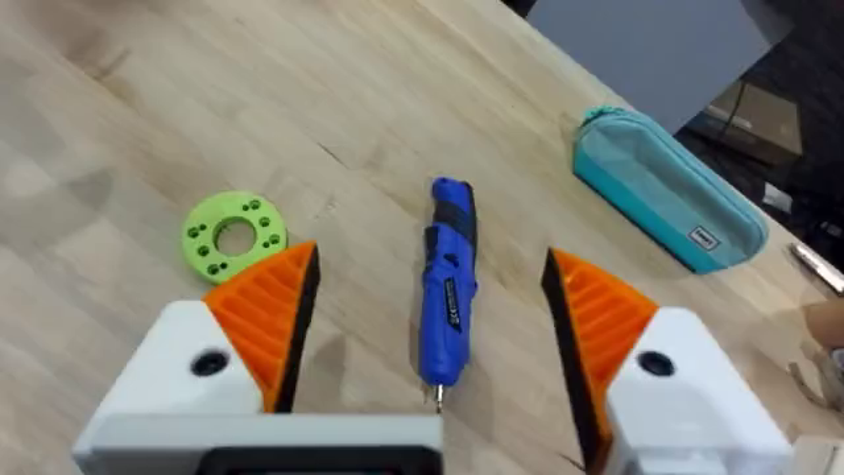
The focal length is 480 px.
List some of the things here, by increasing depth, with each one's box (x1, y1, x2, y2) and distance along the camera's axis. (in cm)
- green plastic ring: [182, 191, 287, 284], 41.0 cm
- blue electric screwdriver: [419, 177, 477, 413], 41.8 cm
- teal pencil case: [574, 107, 768, 273], 46.9 cm
- cardboard box: [687, 82, 803, 165], 192.5 cm

